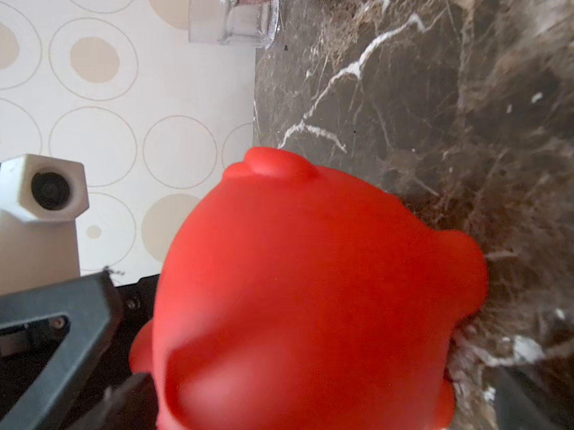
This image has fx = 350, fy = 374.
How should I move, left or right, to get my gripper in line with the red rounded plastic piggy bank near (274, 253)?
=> Left, no doubt.
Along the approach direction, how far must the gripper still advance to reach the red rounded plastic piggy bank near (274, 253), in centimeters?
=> Approximately 1.4 centimeters.
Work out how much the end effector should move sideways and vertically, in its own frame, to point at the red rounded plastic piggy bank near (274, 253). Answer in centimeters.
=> It's 1.5 centimeters to the left and 3.2 centimeters up in the gripper's frame.
